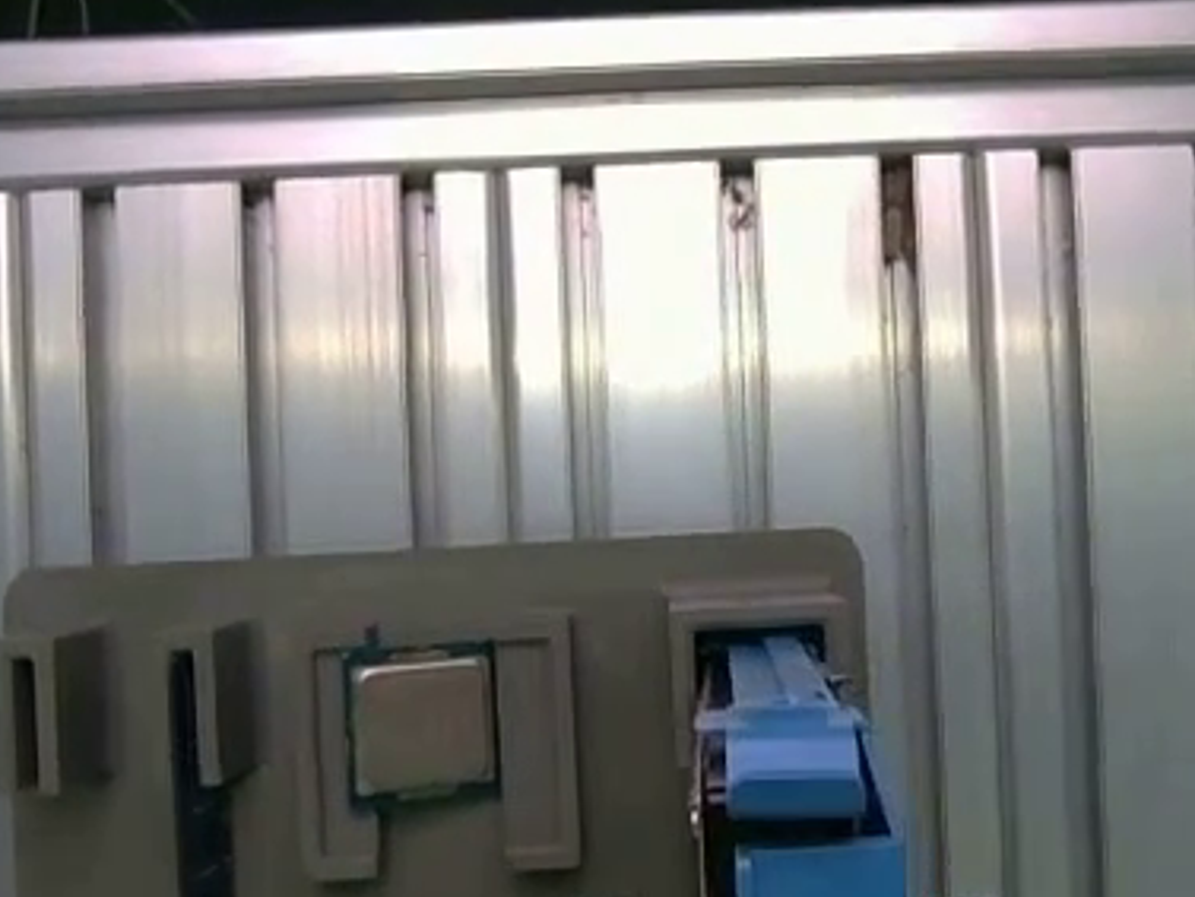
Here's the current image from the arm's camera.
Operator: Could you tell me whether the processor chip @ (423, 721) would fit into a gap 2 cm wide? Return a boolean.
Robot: False
